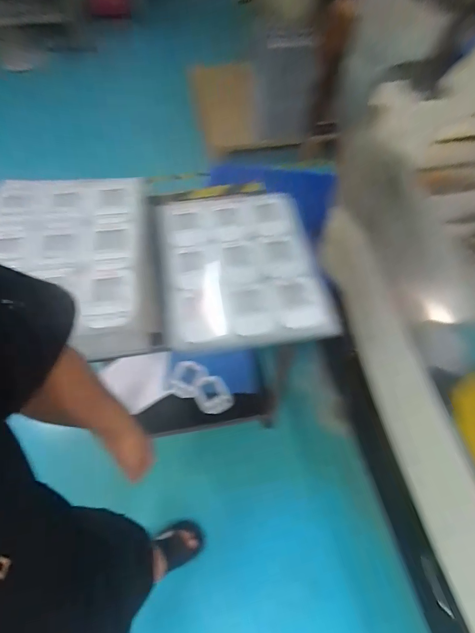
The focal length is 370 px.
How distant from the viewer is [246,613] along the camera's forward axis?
3.483ft

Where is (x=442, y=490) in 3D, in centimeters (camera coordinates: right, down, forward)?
(38.5, 32.7, 69.3)

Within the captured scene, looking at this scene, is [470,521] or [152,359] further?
[152,359]

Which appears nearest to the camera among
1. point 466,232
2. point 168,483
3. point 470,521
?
point 470,521

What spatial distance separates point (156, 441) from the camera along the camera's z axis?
1161 millimetres

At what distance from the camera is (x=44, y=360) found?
1.084ft

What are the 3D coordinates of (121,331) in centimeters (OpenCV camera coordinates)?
(-20.3, 2.6, 64.8)

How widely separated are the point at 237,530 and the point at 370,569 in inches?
15.56

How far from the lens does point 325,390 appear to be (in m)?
1.164

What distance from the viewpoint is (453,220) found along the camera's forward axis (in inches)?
41.29

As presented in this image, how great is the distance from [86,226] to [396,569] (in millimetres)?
1206

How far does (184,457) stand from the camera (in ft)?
3.832

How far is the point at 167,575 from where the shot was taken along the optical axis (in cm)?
107.9

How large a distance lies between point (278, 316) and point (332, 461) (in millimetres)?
656

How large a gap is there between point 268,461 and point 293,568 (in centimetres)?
30.5

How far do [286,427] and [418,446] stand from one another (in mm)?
520

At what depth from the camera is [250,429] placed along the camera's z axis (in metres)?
1.197

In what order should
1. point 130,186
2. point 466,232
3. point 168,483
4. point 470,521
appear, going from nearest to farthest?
point 470,521 < point 130,186 < point 466,232 < point 168,483

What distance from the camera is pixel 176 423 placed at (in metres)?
1.184

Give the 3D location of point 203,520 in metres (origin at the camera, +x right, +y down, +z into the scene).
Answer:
(-0.103, 0.624, 1.128)

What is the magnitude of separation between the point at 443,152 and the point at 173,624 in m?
1.444

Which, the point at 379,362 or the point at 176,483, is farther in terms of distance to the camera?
the point at 176,483

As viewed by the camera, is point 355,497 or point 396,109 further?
point 355,497
